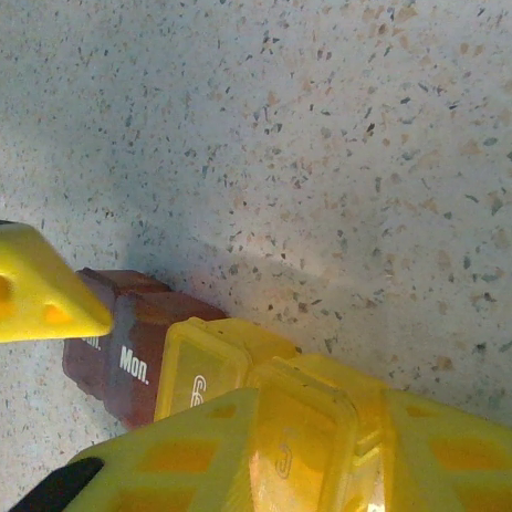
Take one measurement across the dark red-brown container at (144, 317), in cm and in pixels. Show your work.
True size ≈ 4.1 cm
Edge pixels: (104, 404), (181, 293)
Apparent size = √((181 − 104)² + (404 − 293)²) = 135 px
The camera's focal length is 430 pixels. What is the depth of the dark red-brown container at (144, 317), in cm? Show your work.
Depth = focal length × true size ÷ apparent size = 430 × 4.1 ÷ 135 = 13.1 cm
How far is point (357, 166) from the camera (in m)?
0.11
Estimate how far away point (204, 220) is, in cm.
14.5
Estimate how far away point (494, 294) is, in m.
0.09
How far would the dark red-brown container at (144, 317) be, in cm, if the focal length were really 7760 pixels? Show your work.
Depth = focal length × true size ÷ apparent size = 7760 × 4.1 ÷ 135 = 235.7 cm
